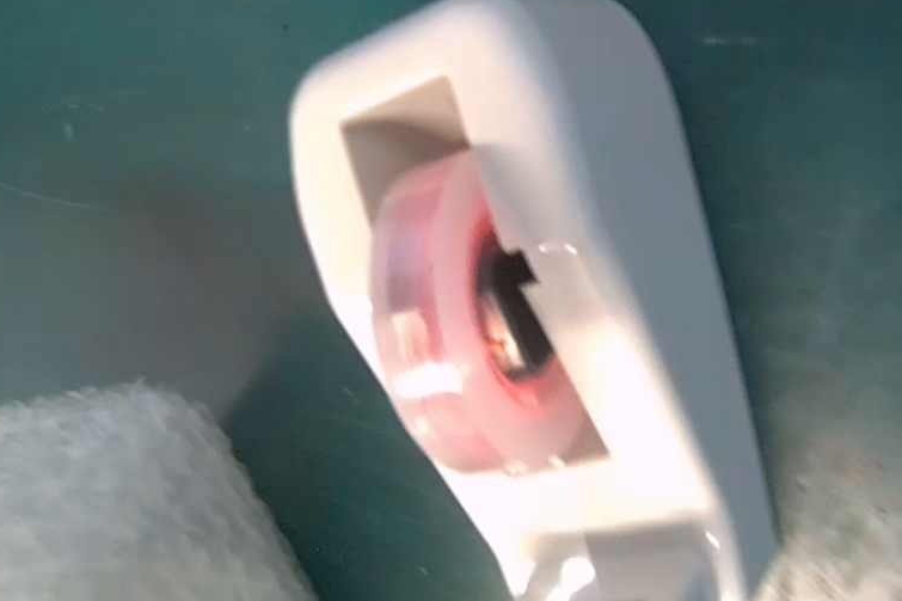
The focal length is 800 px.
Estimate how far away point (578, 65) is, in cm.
13.4
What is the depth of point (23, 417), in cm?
18.4
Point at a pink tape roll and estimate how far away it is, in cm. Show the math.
Location: (494, 410)
Opposite edges: (393, 185), (517, 471)
Apparent span = sqrt((517 - 393)^2 + (471 - 185)^2) = 312 px
Actual span: about 5.1 cm
Distance from the camera = focal length * actual span / apparent span = 800 * 5.1 / 312 = 13.1 cm
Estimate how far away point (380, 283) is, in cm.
13.2
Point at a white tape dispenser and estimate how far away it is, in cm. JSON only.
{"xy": [501, 216], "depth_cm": 13.2}
